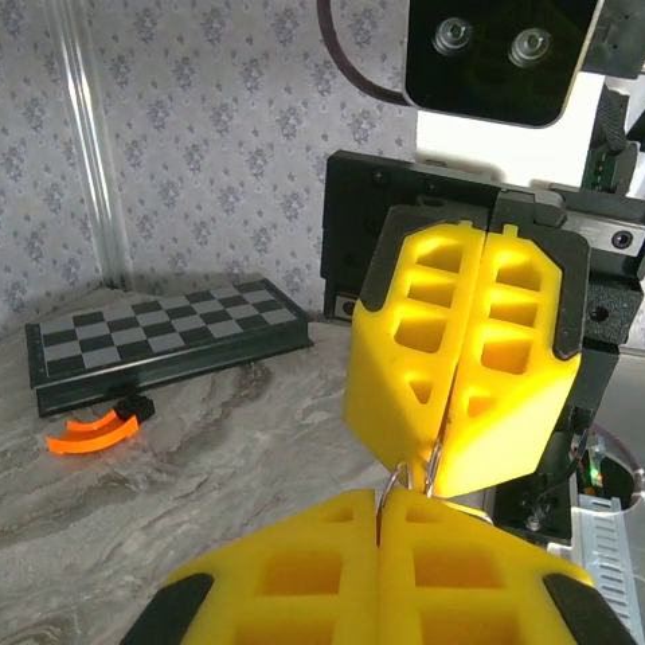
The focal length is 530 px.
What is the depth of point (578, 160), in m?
0.154
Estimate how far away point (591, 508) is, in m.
0.506
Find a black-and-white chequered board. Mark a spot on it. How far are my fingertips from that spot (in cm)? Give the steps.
Where the fingertips would meet: at (375, 521), depth ≈ 9.3 cm
Black-and-white chequered board: at (97, 341), depth ≈ 68.4 cm
Ahead = object depth - fingertip depth = 68.4 - 9.3 = 59.1 cm
Right of the fingertips ≈ -35.5 cm
Down from the fingertips ≈ -1.1 cm
Straight-line distance = √(ahead² + right² + down²) = √(59.1² + (-35.5)² + (-1.1)²) = 69.0 cm
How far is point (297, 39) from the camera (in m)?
0.749
